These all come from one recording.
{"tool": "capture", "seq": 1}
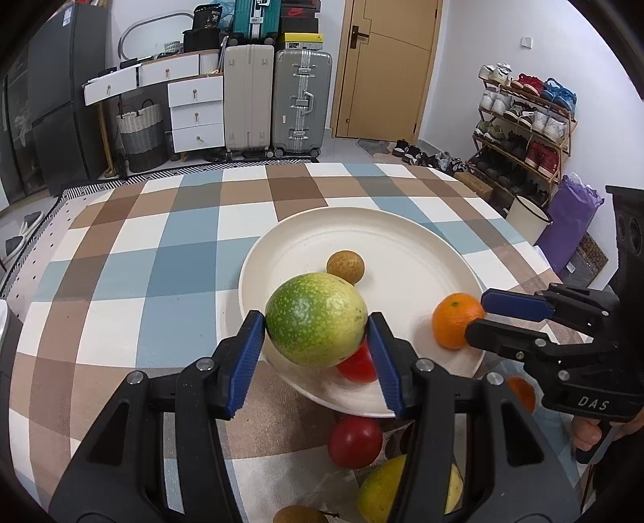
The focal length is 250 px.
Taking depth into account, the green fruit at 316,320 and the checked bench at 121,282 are 23.1 cm apart.
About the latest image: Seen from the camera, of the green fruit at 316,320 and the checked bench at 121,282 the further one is the checked bench.
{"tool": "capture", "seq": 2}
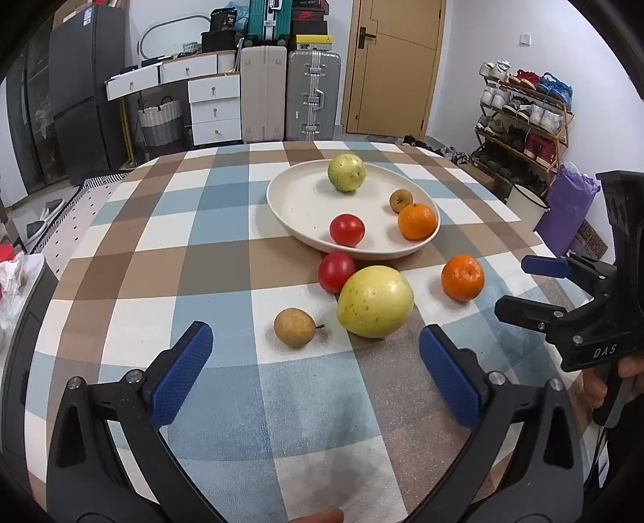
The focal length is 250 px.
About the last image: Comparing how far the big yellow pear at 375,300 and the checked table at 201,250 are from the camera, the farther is the checked table.
